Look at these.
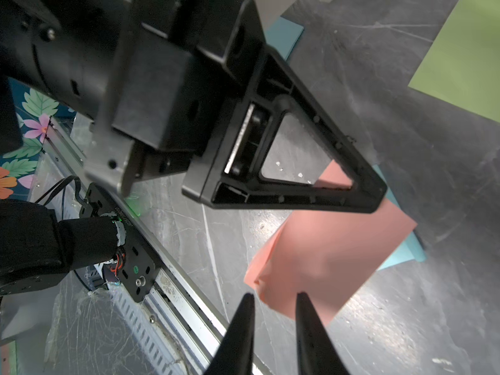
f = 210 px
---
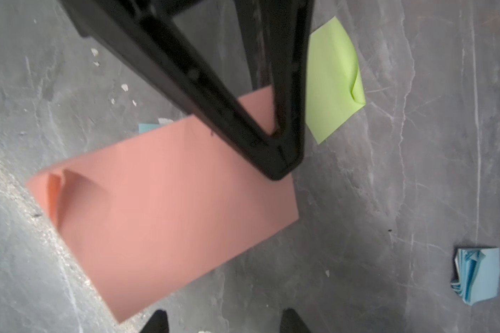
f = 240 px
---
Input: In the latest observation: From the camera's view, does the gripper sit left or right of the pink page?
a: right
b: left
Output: a
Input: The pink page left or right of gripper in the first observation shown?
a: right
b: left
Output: a
